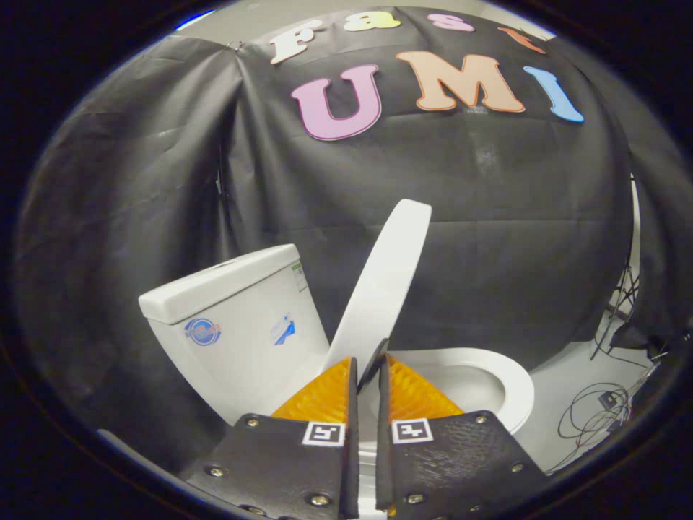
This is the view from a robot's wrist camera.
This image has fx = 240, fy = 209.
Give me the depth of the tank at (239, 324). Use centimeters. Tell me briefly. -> Around 31.5 cm.
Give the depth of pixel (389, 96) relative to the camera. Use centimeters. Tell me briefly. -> It's 56.8 cm away.
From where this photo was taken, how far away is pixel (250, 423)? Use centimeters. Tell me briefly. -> That's 6.1 cm.
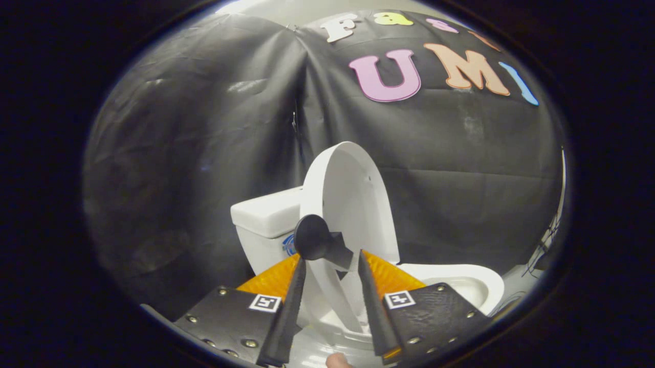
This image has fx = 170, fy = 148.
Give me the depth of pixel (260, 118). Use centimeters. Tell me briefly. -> Around 53.1 cm.
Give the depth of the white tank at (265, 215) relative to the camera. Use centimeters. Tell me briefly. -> It's 18.8 cm away.
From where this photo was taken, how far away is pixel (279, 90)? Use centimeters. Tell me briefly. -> That's 56.4 cm.
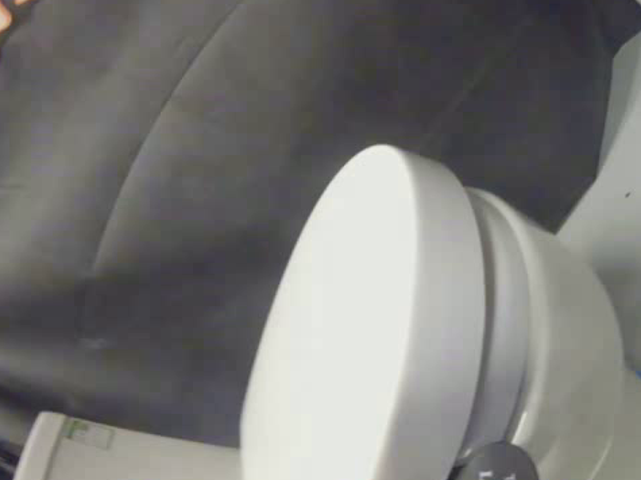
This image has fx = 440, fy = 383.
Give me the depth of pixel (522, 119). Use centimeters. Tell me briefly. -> Around 61.7 cm.
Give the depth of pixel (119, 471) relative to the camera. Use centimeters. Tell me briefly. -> It's 42.1 cm away.
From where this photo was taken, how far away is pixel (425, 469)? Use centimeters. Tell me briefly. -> That's 14.2 cm.
